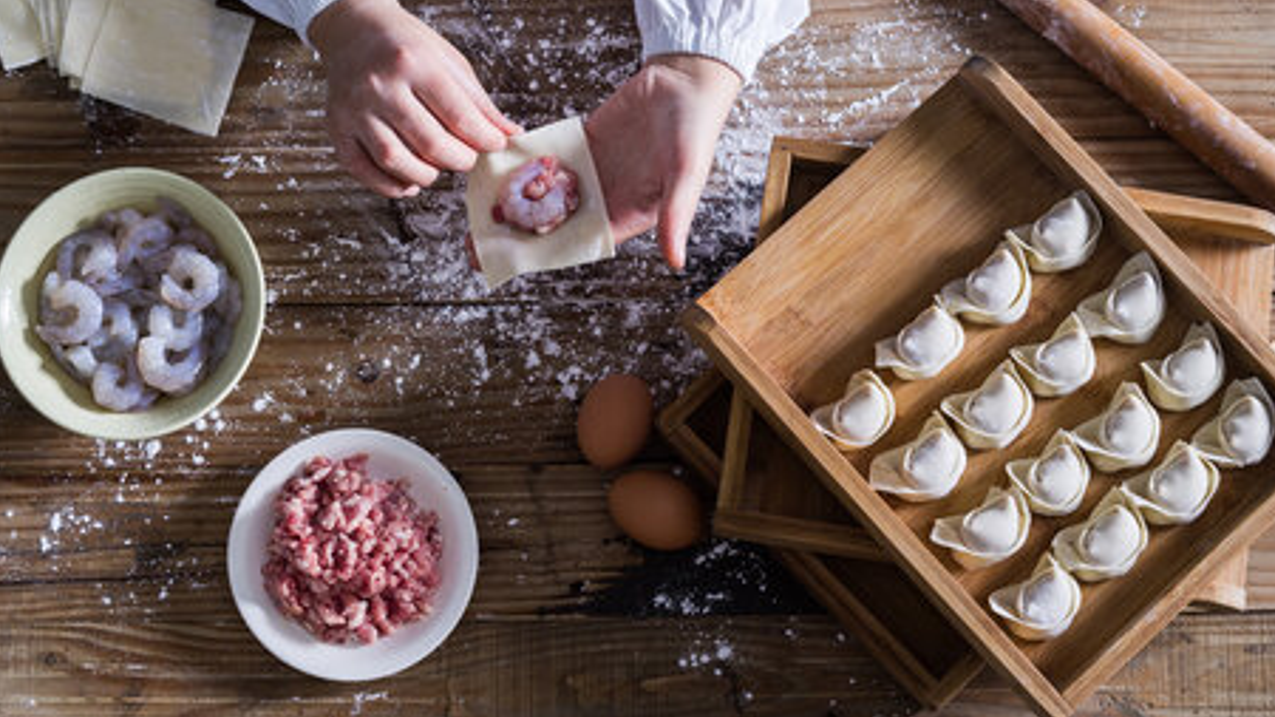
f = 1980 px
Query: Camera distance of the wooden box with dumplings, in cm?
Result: 111.6 centimeters.
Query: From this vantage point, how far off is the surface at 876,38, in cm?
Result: 123.6 centimeters.
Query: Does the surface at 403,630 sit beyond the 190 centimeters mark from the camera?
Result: No.
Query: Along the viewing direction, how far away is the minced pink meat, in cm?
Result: 112.5 centimeters.
